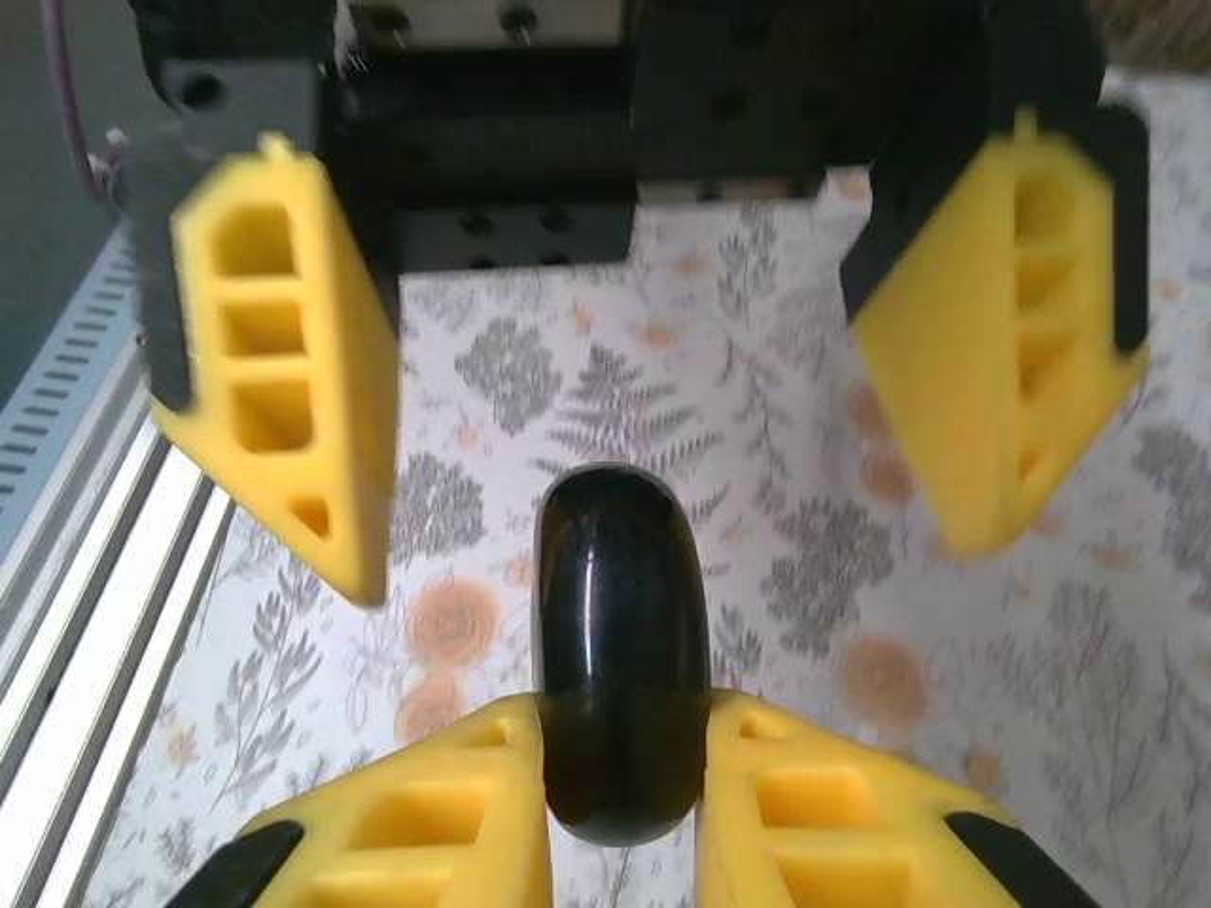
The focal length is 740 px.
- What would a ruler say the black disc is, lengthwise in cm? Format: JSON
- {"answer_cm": 4.5}
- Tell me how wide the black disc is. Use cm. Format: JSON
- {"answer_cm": 2.0}
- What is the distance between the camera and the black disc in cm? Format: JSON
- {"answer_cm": 8.0}
